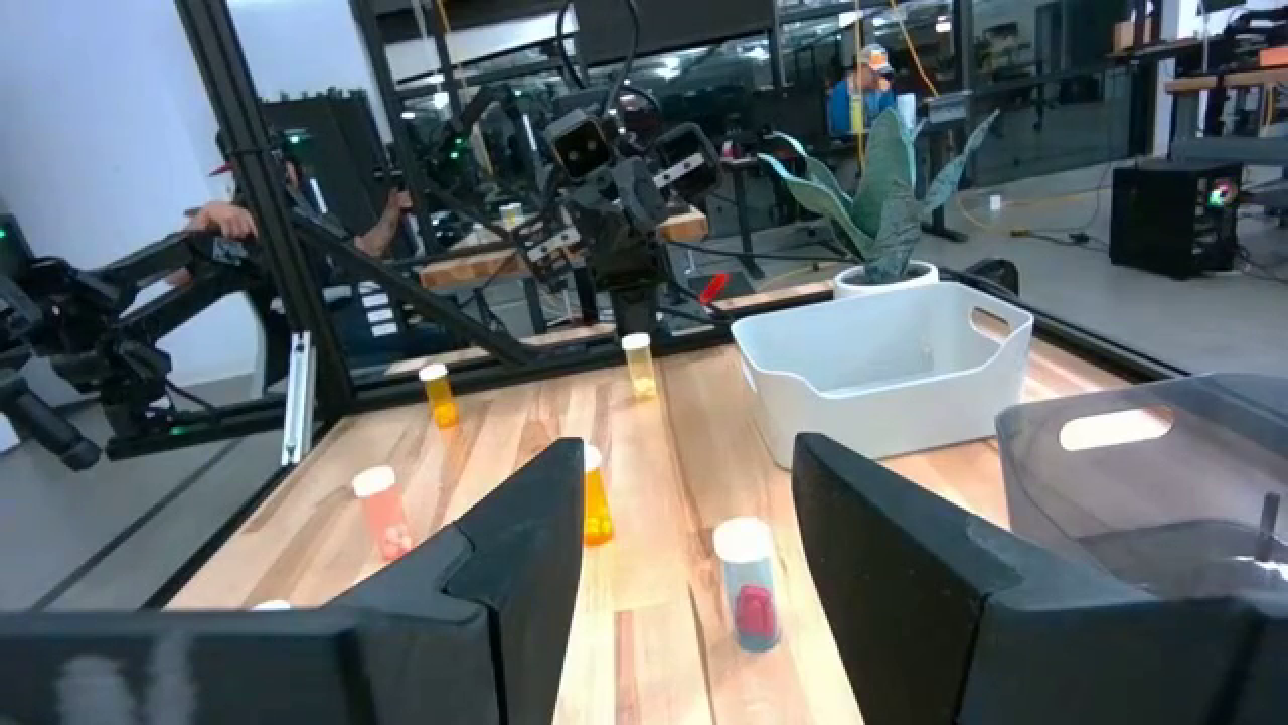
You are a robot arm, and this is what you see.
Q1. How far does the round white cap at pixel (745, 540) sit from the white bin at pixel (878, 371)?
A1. 31.1 cm.

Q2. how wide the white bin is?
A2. 18.0 cm.

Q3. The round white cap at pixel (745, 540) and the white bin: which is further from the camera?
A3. The white bin.

